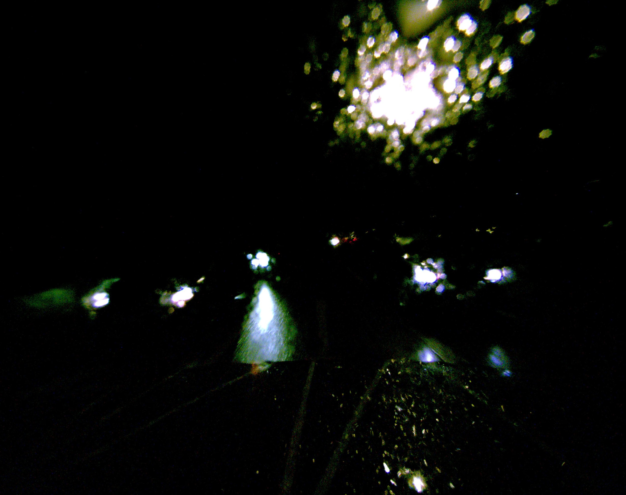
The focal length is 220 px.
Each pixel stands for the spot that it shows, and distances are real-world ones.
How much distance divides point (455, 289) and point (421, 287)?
0.61 metres

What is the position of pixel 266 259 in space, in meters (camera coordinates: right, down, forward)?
(-2.38, 0.46, 11.04)

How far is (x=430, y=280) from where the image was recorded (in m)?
4.52

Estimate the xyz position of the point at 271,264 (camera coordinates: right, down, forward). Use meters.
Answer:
(-2.28, 0.75, 11.69)

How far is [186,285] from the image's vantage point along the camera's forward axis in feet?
12.3

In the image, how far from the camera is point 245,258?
21.9 ft

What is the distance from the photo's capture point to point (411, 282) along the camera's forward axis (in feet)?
15.5

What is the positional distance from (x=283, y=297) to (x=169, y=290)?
370 cm

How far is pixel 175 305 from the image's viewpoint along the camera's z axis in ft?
12.2

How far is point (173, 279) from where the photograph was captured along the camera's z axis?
4165 millimetres

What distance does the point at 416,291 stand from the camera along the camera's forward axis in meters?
4.66

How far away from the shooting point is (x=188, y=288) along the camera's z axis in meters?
3.81

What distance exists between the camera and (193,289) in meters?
3.88

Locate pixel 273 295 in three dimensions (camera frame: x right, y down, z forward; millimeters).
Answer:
(-1388, 1529, 7418)
